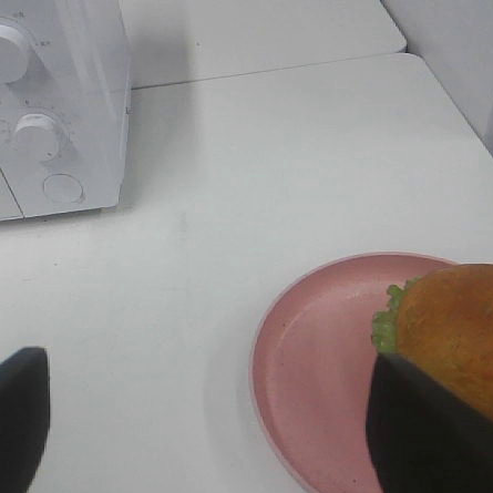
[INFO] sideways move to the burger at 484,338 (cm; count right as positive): 13.5
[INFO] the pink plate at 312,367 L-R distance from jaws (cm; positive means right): 7.4
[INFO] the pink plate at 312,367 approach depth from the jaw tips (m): 0.230
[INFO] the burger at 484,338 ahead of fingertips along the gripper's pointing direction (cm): 13.5
